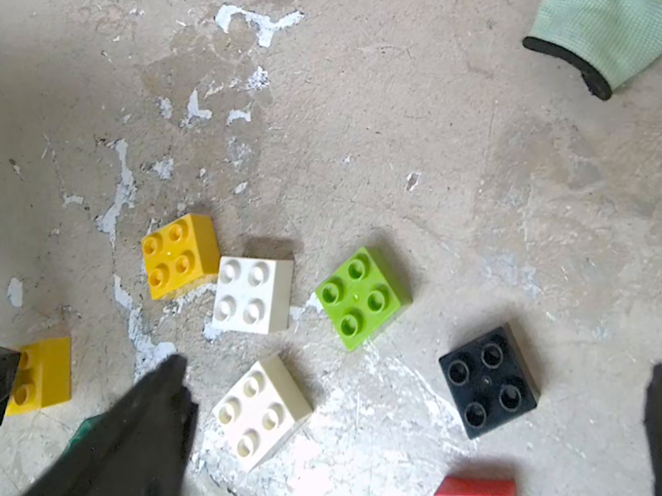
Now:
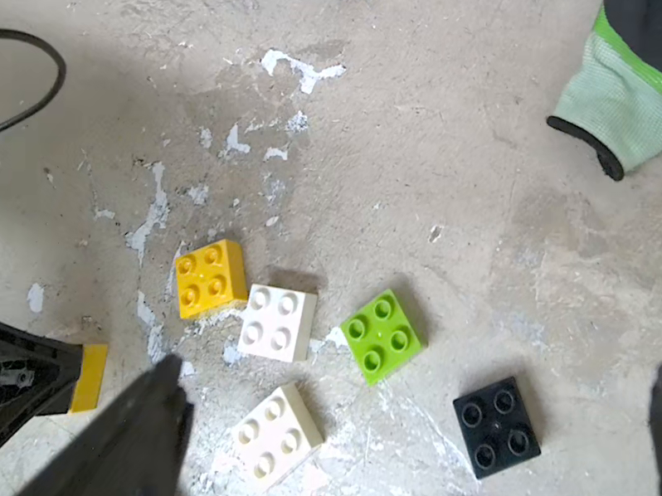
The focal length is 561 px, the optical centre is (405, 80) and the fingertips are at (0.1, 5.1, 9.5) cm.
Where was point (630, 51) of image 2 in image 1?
out of view
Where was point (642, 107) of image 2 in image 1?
[628, 13]
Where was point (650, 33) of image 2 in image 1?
out of view
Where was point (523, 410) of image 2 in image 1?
[516, 361]
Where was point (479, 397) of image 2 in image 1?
[465, 353]
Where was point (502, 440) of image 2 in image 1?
[493, 396]
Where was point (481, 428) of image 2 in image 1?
[470, 385]
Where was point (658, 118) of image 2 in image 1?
[647, 23]
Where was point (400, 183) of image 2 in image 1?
[370, 131]
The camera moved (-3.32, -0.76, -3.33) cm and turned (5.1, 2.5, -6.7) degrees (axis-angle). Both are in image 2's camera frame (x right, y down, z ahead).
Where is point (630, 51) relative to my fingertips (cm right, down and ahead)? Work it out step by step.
Same point in image 1: out of view, so can't triangulate
Depth by eye ≈ 30.5 cm
Right of the camera = (x - centre x) · depth / focal length = (630 - 405) · 30.5 / 561 = 12.2 cm
Down from the camera = (y - centre y) · depth / focal length = (51 - 80) · 30.5 / 561 = -1.6 cm
Offset = (right, down, depth) - fingertips = (12.2, -1.6, 30.5) - (0.1, 5.1, 9.5) = (12.1, -6.7, 21.0) cm
Between the fingers? no
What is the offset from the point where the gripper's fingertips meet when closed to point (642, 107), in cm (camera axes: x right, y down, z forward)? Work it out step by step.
Same point in image 1: (628, 13)
Lens distortion: small
Corrected for the turn = (628, 13) rotated by (-5.1, -2.5, 6.7) degrees = (602, 88)
Parallax in x = 602 - 642 = -40 px
Pixels from centre = 602 - 405 = 197 px
Depth = (focal length · move right - pixels from centre · move ahead) / parallax = (561 · (-3.32) - 197 · (-3.33)) / (-40) = (-1862.52 - (-656.01)) / (-40) = -1206.51 / (-40) = 30.2 cm
Right of the camera = (x - centre x) · depth / focal length = (642 - 405) · 30.2 / 561 = 12.8 cm
Down from the camera = (y - centre y) · depth / focal length = (107 - 80) · 30.2 / 561 = 1.5 cm
Offset = (right, down, depth) - fingertips = (12.8, 1.5, 30.2) - (0.1, 5.1, 9.5) = (12.7, -3.6, 20.7) cm
Between the fingers? no
